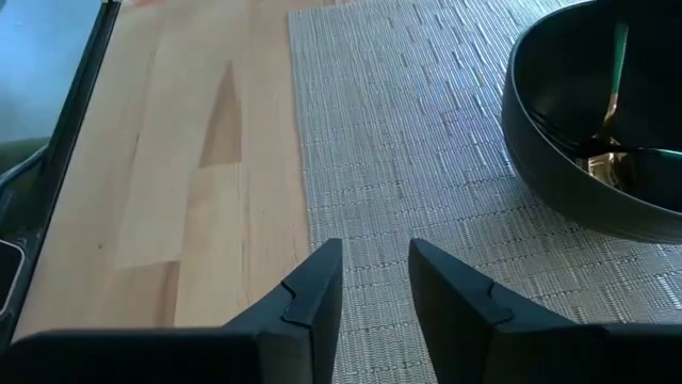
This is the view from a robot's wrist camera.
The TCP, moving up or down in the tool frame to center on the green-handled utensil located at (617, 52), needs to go 0.063 m up.
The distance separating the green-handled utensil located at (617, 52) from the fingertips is 0.212 m.
